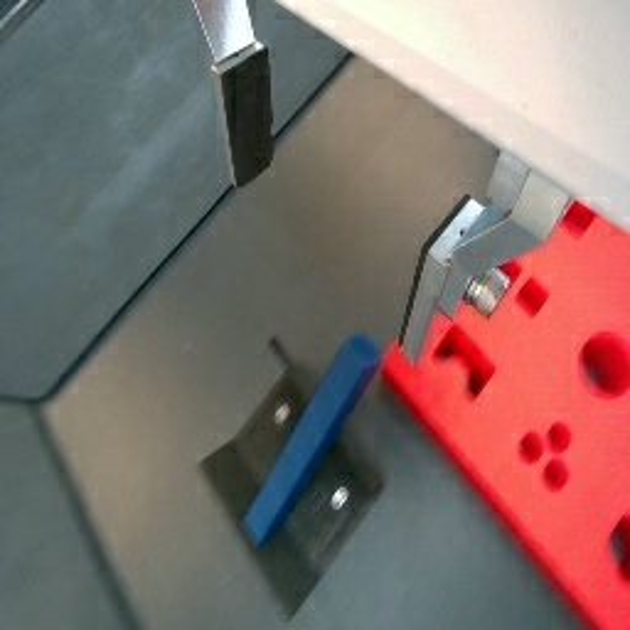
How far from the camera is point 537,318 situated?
0.300 meters

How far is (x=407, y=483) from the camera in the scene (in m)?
0.333

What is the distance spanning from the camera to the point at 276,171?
17.14 inches

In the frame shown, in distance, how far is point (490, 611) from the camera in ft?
0.982

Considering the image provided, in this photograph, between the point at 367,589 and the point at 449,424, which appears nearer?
the point at 449,424

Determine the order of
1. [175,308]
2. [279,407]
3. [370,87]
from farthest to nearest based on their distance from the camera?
[370,87] > [175,308] > [279,407]

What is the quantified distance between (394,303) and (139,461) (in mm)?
278

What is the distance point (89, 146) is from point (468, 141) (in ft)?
1.279

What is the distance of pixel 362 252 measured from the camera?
393mm

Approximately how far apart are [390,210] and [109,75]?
0.299 meters

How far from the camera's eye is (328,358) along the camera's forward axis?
1.221 ft

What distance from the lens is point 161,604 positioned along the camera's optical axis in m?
0.342

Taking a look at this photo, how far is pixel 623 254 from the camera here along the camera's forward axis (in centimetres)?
30.1

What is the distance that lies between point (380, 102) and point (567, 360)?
0.279 m

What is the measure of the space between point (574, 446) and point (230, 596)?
0.290m

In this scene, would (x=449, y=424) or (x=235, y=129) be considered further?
(x=449, y=424)

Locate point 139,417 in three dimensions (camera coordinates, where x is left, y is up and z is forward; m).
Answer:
(0.172, -0.078, 0.390)

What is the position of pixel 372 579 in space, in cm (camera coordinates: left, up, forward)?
(-5.4, -16.6, 31.9)

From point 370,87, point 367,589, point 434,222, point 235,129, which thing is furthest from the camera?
point 370,87

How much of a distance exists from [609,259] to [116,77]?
0.460 m

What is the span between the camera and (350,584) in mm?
321

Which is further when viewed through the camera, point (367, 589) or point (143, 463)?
point (143, 463)

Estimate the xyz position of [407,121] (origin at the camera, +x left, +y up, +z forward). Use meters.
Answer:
(-0.110, 0.160, 0.422)
